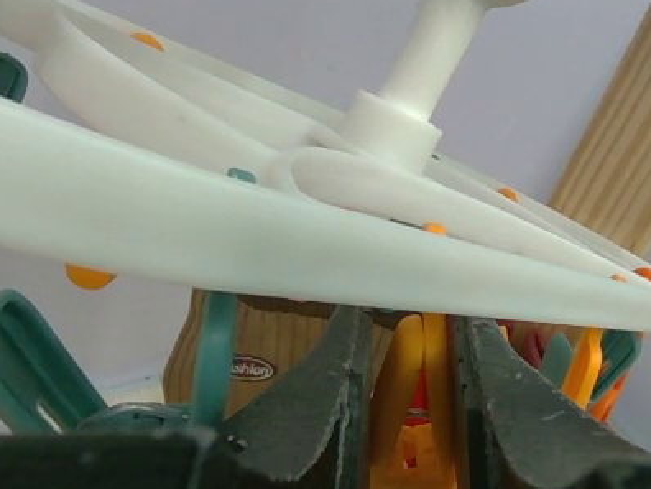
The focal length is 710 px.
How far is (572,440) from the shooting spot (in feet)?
0.238

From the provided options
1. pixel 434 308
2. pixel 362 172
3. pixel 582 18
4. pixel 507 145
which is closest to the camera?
pixel 434 308

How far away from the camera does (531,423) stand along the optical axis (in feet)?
0.262

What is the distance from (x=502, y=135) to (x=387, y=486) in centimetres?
68.5

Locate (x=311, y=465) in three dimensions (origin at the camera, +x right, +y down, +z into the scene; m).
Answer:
(-0.001, 0.021, 0.071)

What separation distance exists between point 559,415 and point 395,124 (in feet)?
0.322

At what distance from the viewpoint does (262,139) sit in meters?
0.162

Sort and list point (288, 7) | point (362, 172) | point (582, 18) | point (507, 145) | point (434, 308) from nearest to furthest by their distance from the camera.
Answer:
point (434, 308) < point (362, 172) < point (288, 7) < point (582, 18) < point (507, 145)

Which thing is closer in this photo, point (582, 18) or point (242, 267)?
point (242, 267)

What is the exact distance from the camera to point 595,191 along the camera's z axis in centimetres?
28.6

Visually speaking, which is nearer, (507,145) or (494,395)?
(494,395)

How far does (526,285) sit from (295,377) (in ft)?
0.171

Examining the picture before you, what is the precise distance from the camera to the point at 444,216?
0.528 feet

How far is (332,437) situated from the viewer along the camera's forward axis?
0.081 meters

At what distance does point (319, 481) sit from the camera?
7.5 cm

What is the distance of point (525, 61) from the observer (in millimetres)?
706

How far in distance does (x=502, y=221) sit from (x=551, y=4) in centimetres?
58.0

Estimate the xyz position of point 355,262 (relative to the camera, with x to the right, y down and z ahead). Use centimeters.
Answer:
(0.4, 0.2, 9.7)

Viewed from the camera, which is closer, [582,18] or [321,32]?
[321,32]

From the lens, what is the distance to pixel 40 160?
0.073 metres

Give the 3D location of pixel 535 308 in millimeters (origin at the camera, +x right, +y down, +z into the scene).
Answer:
(40, 12, 134)
